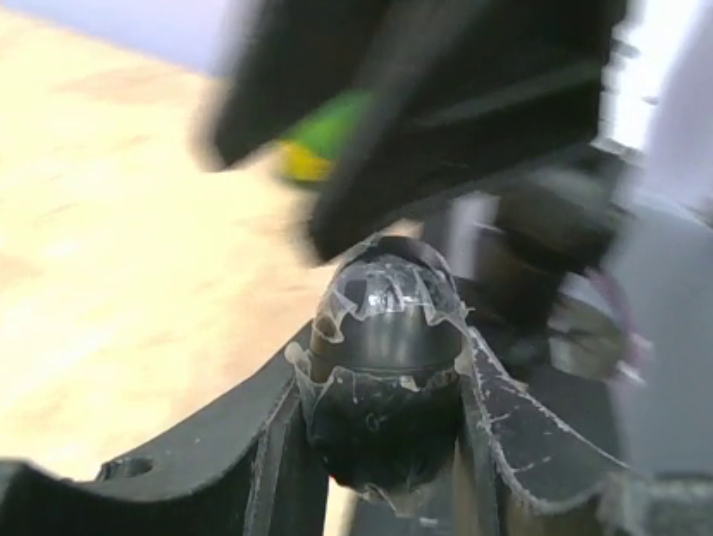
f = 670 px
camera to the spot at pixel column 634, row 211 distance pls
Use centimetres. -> About 68.4 cm.
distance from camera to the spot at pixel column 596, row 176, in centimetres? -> About 39.2 cm.
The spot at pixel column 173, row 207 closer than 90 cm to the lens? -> Yep.
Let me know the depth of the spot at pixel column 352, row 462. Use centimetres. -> About 10.4 cm.
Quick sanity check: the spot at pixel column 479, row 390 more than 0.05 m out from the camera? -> Yep.
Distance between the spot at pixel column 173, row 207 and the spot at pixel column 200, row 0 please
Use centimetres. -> About 29.1 cm.
